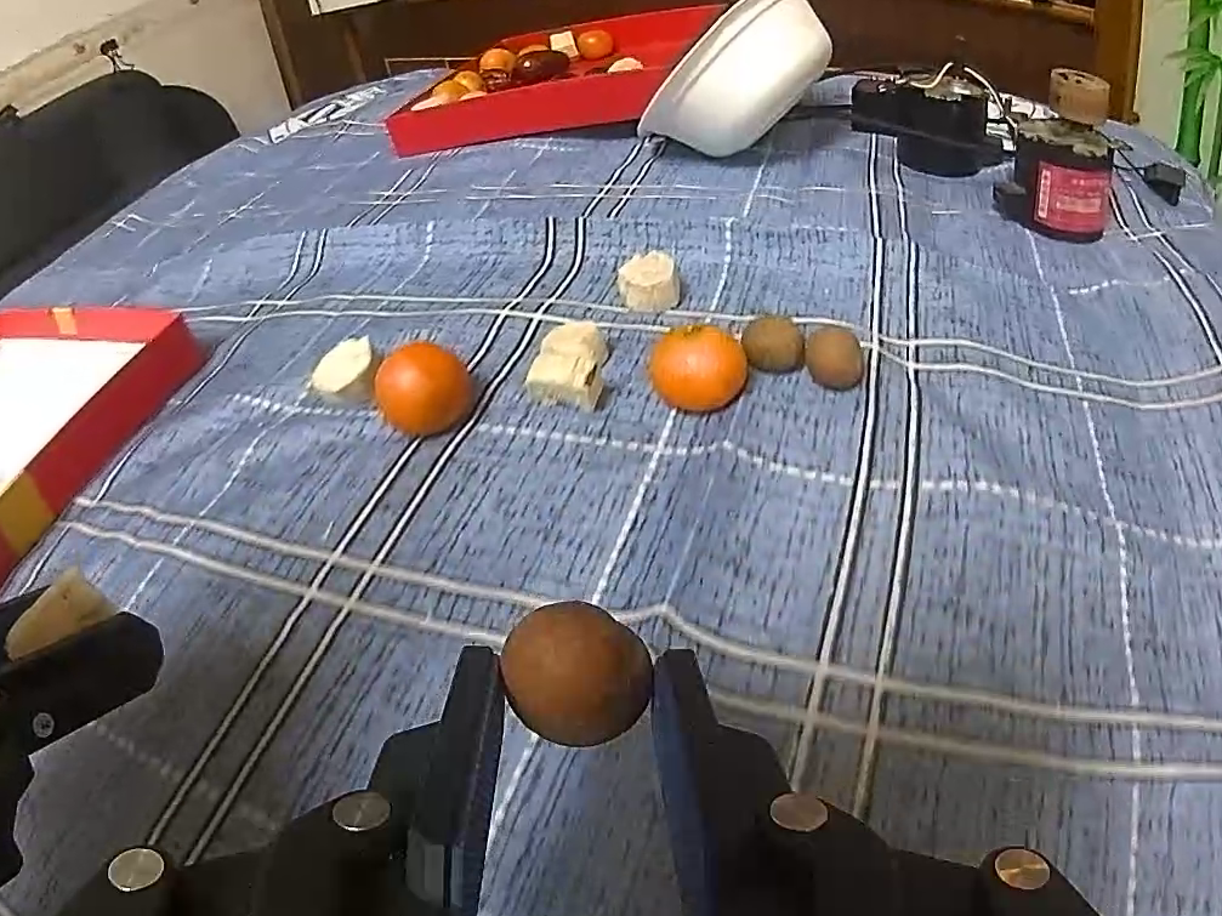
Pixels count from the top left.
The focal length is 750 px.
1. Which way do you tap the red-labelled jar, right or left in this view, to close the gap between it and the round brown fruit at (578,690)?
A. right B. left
B
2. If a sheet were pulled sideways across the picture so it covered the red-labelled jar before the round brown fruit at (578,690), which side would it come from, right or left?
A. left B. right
B
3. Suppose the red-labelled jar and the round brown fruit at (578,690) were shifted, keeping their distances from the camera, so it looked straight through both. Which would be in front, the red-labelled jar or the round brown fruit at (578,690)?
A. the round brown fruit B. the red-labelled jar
A
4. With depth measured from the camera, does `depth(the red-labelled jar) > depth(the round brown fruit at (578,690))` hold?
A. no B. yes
B
